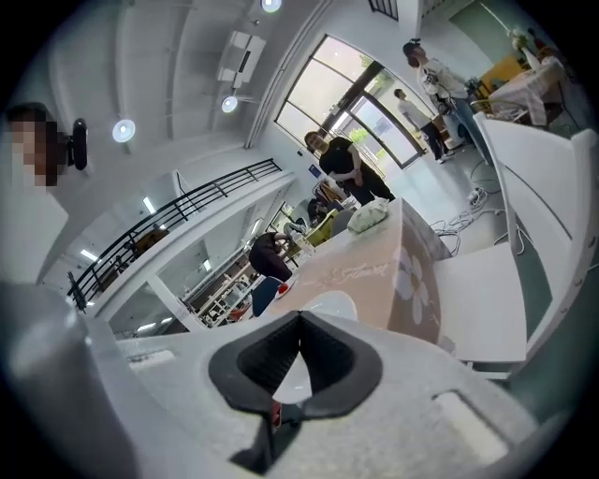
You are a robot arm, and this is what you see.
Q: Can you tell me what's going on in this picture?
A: A tilted fisheye view from a gripper shows a bright indoor space with a table covered by a flower-patterned cloth, white chairs, and several people standing around near a glass door.
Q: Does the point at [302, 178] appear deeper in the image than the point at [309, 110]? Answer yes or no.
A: Yes
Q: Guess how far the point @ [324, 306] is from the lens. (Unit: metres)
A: 0.35 m
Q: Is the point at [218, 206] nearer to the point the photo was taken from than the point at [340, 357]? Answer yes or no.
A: No
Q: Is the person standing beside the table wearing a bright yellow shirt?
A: No, the shirt is black.
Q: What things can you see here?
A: I can see a black gripper, a table with a floral cloth, white chairs, several people, a glass door, a black railing, cables on the floor and ceiling lights.
